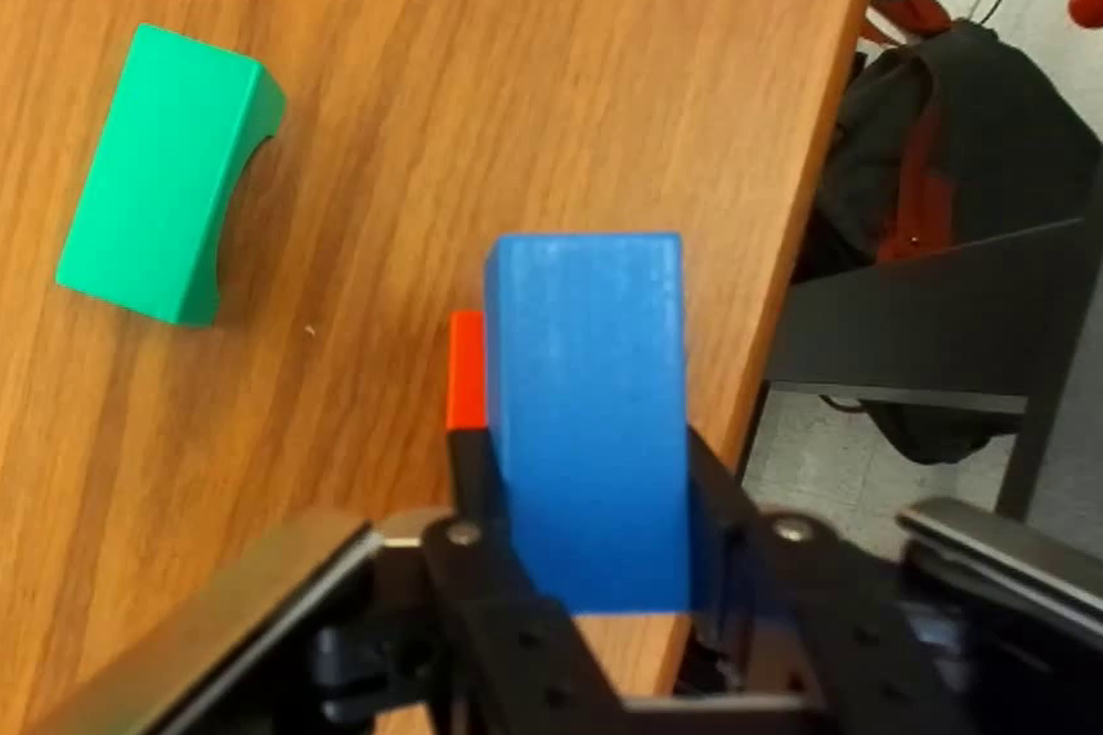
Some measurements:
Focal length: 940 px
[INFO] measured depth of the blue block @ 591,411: 154 millimeters
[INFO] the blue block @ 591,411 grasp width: 32 millimeters
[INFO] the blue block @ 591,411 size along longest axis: 62 millimeters
